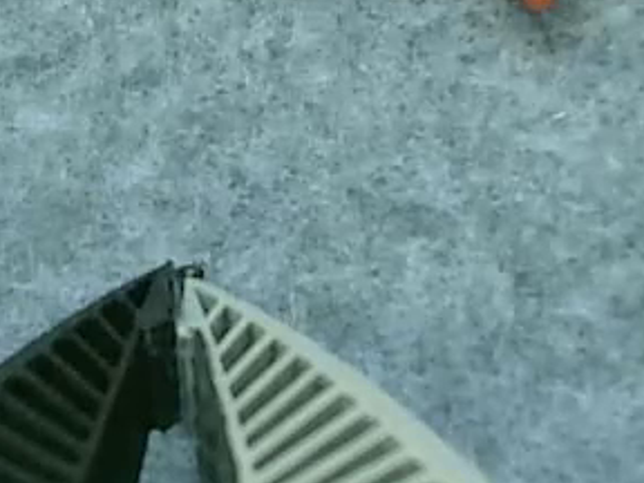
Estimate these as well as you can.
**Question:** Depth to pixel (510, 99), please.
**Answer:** 13.1 cm

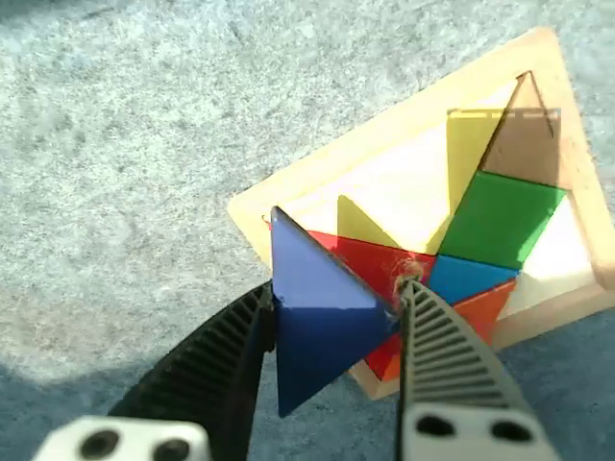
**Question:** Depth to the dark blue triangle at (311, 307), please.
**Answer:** 11.8 cm

